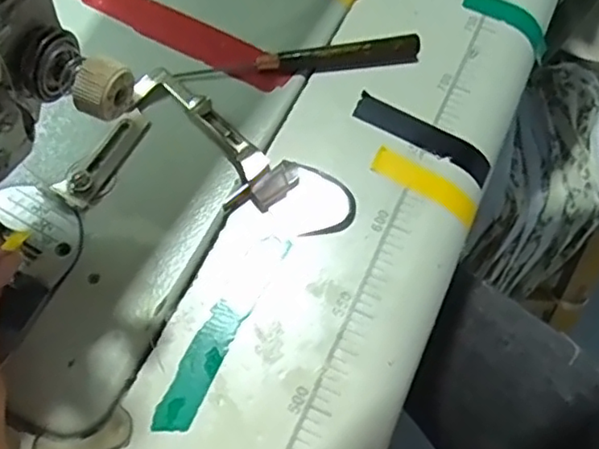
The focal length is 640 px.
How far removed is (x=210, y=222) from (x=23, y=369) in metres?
0.11

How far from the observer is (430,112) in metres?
0.36

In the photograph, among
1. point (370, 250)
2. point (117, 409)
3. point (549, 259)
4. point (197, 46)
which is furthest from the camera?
point (549, 259)

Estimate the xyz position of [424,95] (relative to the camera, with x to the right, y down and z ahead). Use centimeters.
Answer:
(7.1, -7.3, 36.1)

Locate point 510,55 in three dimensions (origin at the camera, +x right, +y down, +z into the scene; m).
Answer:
(0.128, -0.103, 0.387)

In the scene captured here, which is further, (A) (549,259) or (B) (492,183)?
(A) (549,259)

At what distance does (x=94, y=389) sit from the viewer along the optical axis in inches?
11.06

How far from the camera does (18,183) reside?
323mm

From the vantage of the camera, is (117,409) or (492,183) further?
(492,183)

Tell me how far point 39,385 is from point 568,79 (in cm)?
67.9

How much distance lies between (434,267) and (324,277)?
0.187ft

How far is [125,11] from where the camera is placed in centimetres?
37.6

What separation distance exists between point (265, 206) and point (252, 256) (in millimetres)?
27

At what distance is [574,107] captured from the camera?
0.73 metres

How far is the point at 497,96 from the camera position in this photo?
1.225 feet

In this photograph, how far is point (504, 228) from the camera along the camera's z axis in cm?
75.2

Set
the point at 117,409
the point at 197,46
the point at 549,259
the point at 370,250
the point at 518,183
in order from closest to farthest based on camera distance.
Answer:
1. the point at 117,409
2. the point at 370,250
3. the point at 197,46
4. the point at 518,183
5. the point at 549,259

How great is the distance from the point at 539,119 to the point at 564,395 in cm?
38.5

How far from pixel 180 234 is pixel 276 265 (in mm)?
50

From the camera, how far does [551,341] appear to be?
48.7cm

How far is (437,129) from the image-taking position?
1.156 ft

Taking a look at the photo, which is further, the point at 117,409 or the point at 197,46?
the point at 197,46

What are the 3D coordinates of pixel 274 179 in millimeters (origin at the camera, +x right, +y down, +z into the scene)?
(-13, -23, 322)
